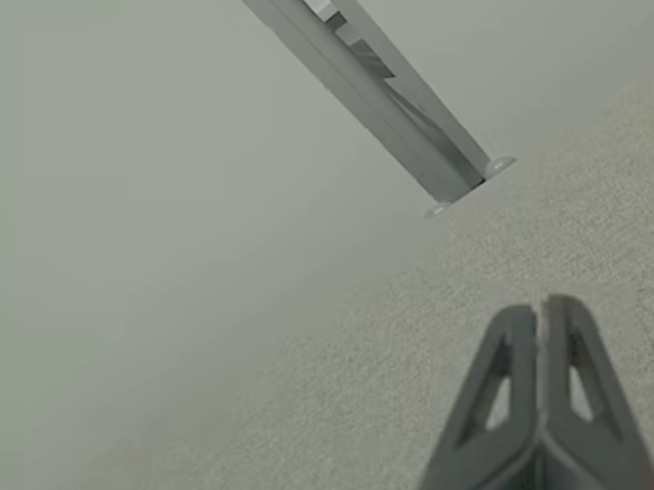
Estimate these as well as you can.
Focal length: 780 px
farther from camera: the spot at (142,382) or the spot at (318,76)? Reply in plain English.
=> the spot at (142,382)
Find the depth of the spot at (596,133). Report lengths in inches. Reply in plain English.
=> About 15.3 in.
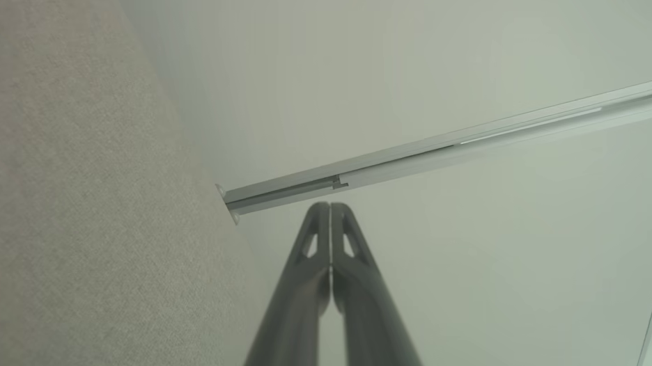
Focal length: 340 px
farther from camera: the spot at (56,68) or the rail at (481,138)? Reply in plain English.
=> the rail at (481,138)
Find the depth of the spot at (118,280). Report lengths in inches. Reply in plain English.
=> About 8.6 in.
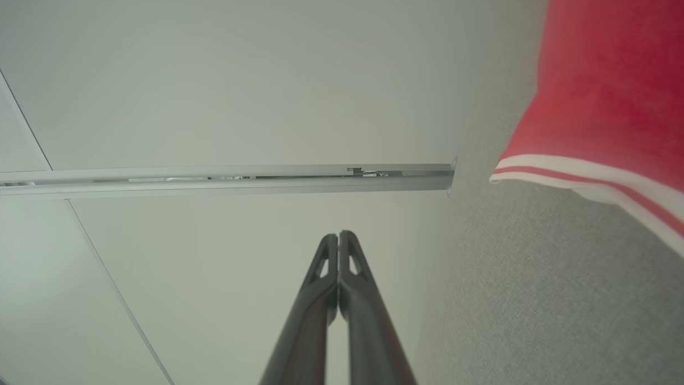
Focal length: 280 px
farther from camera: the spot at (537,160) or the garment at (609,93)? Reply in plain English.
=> the spot at (537,160)
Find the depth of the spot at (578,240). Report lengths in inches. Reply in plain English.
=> About 6.8 in.
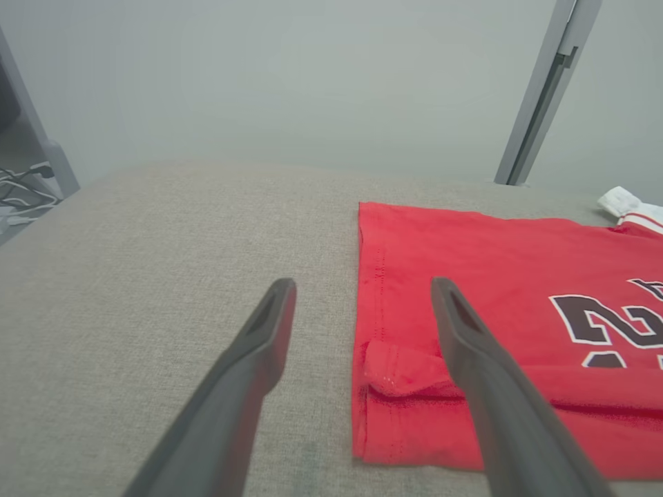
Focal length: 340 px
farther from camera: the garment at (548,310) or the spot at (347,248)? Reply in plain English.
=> the spot at (347,248)
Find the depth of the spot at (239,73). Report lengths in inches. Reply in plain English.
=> About 24.6 in.
